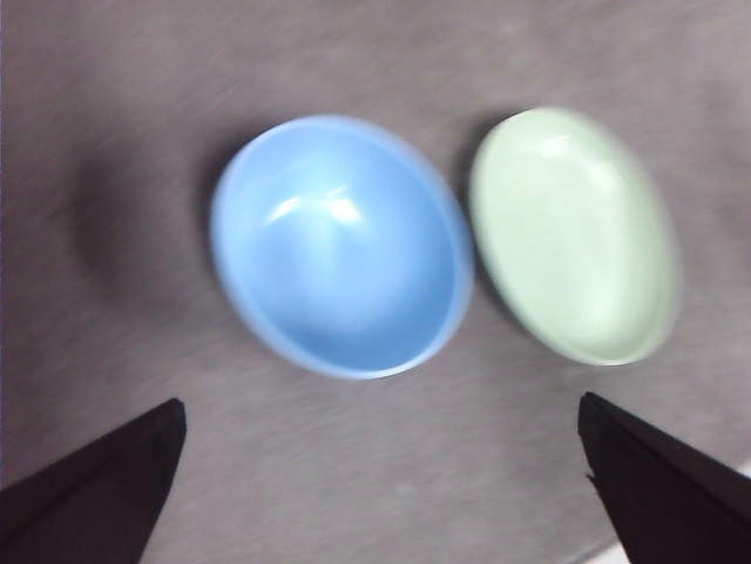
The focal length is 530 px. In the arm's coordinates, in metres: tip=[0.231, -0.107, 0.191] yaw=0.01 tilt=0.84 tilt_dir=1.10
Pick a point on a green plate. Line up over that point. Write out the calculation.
Green plate: at (575, 232)
Spot straight below the gripper: (230, 451)
Error right in the image ≈ 0.251 m
Error up in the image ≈ 0.172 m
Image right, in the arm's axes = (cos(yaw), sin(yaw)) = (cos(0.01), sin(0.01)) = (1.000, 0.010)
Image up, in the arm's axes = (-sin(yaw), cos(yaw)) = (-0.010, 1.000)
Move = error right * image right + error up * image up = 0.251 * (1.000, 0.010) + 0.172 * (-0.010, 1.000) = (0.249, 0.175) m
Goal = tip + move = (0.231, -0.107) + (0.249, 0.175) = (0.480, 0.068) m
Distance to move = sqrt(0.249^2 + 0.175^2) = 0.304 m
Lined up already (within 0.02 m)? 0.304 >= 0.02, so no
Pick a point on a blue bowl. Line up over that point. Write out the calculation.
Blue bowl: at (343, 247)
Spot straight below the gripper: (230, 451)
Error right in the image ≈ 0.052 m
Error up in the image ≈ 0.116 m
Image right, in the arm's axes = (cos(yaw), sin(yaw)) = (cos(0.01), sin(0.01)) = (1.000, 0.010)
Image up, in the arm's axes = (-sin(yaw), cos(yaw)) = (-0.010, 1.000)
Move = error right * image right + error up * image up = 0.052 * (1.000, 0.010) + 0.116 * (-0.010, 1.000) = (0.051, 0.117) m
Goal = tip + move = (0.231, -0.107) + (0.051, 0.117) = (0.282, 0.010) m
Distance to move = sqrt(0.051^2 + 0.117^2) = 0.128 m
Lined up already (within 0.02 m)? 0.128 >= 0.02, so no
